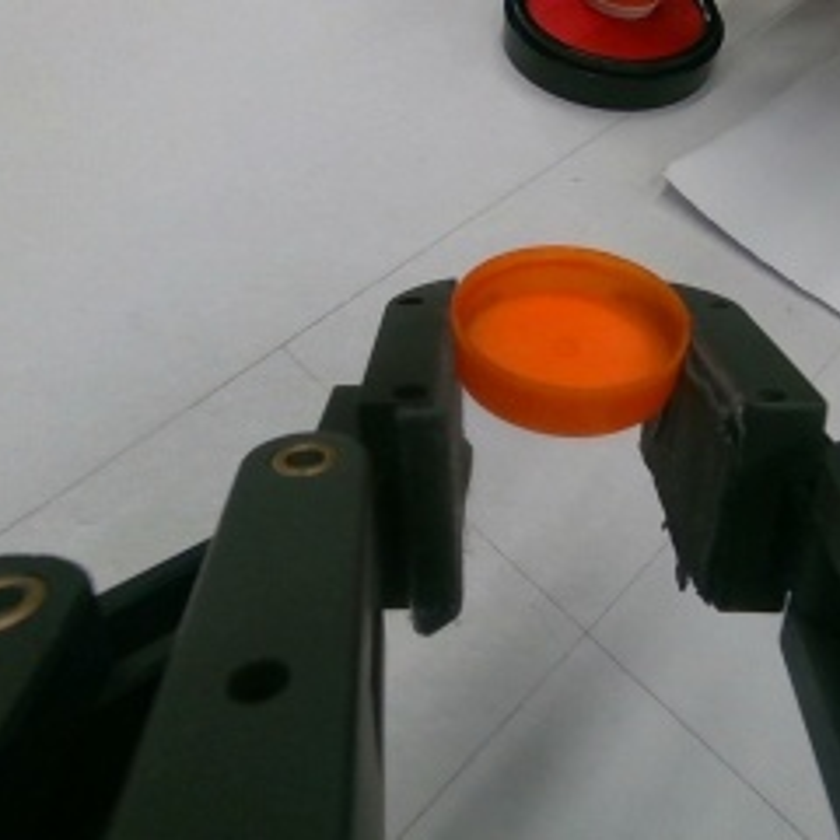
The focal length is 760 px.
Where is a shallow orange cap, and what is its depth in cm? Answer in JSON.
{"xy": [568, 320], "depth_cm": 10.9}
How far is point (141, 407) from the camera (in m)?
0.16
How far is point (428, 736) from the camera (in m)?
0.13
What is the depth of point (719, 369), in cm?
9.0
